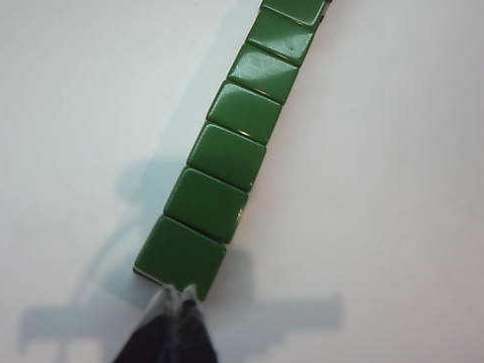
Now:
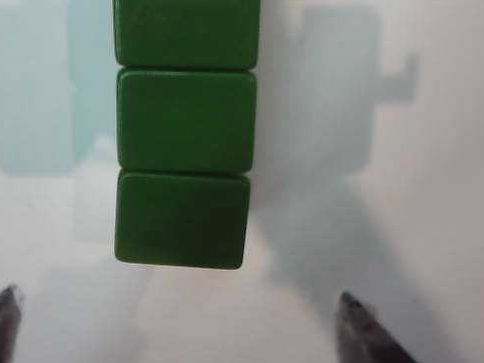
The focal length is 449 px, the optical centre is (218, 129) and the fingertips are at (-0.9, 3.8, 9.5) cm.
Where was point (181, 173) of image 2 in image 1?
[192, 228]
